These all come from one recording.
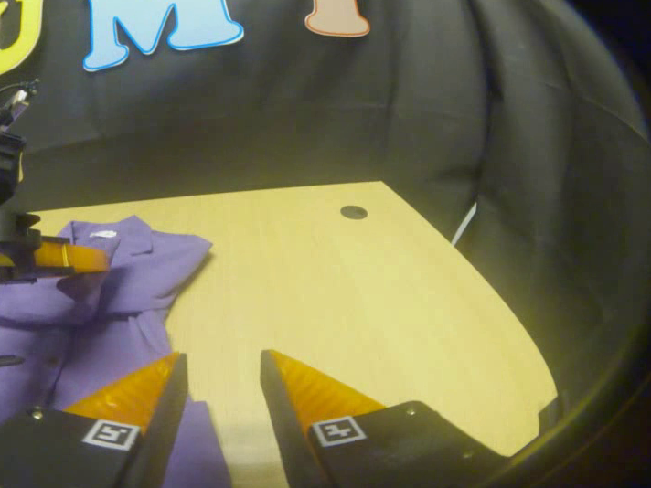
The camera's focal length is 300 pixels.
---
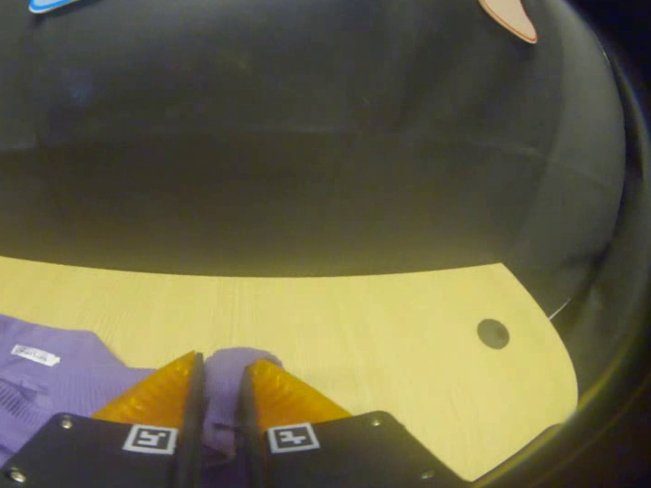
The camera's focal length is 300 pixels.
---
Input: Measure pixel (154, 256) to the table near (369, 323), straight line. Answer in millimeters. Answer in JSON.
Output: {"estimate_mm": 245}
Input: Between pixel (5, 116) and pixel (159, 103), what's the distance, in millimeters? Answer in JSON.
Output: {"estimate_mm": 200}
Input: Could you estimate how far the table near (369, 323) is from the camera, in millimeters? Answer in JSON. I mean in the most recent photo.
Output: {"estimate_mm": 290}
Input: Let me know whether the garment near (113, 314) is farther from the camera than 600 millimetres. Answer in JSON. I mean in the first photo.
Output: {"estimate": false}
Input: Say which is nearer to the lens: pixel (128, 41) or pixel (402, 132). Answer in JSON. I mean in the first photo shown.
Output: {"estimate": "pixel (128, 41)"}
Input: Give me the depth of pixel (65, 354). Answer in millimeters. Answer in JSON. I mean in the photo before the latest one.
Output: {"estimate_mm": 212}
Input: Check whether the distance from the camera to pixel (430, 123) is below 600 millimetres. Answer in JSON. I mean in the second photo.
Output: {"estimate": true}
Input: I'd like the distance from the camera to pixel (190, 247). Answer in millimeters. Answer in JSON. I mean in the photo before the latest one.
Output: {"estimate_mm": 389}
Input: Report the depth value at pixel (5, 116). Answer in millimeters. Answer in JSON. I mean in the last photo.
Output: {"estimate_mm": 133}
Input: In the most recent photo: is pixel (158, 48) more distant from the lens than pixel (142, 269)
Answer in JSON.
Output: {"estimate": false}
